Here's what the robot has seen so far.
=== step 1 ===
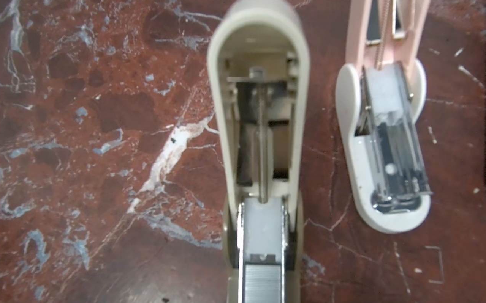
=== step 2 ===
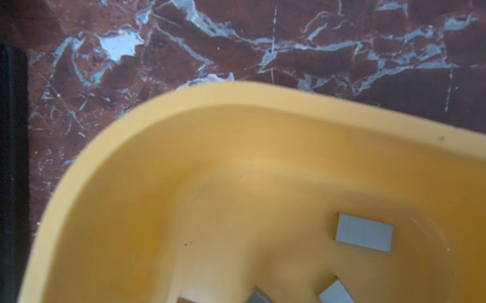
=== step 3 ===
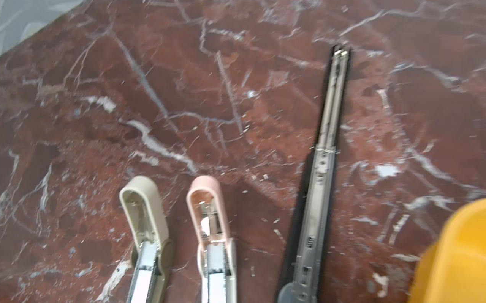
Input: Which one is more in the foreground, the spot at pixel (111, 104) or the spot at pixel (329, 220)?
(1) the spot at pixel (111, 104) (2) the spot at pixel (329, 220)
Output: 2
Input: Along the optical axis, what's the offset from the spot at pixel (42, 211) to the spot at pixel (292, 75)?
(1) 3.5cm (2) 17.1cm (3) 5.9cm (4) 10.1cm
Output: 3
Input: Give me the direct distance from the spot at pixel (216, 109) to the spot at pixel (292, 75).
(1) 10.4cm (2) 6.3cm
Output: 1
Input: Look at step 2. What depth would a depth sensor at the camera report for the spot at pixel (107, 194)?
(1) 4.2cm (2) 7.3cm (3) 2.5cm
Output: 2
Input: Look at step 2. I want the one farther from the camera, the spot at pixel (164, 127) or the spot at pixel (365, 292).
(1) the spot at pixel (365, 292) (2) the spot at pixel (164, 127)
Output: 1
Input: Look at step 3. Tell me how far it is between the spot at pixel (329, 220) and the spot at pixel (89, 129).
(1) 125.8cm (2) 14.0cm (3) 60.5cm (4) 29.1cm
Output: 4
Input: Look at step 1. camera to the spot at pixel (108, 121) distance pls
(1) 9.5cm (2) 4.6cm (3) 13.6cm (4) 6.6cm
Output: 3
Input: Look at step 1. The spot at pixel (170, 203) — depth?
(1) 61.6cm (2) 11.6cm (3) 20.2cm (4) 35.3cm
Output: 2
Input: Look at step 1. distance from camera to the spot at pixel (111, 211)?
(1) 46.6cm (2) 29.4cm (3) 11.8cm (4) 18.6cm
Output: 3
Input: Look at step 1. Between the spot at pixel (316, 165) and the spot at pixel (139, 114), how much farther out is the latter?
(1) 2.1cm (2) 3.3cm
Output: 1
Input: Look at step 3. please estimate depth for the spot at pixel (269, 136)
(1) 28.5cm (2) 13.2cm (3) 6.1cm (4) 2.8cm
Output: 1
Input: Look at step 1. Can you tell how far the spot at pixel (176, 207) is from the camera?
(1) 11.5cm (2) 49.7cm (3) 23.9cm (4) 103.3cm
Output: 1
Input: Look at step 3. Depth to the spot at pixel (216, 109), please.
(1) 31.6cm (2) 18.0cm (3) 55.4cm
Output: 1
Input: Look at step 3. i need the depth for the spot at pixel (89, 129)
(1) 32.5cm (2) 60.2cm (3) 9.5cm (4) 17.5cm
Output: 1
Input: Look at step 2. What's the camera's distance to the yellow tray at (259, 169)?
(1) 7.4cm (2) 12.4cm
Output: 2
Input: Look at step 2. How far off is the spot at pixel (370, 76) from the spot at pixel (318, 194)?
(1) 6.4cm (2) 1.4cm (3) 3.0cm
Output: 1
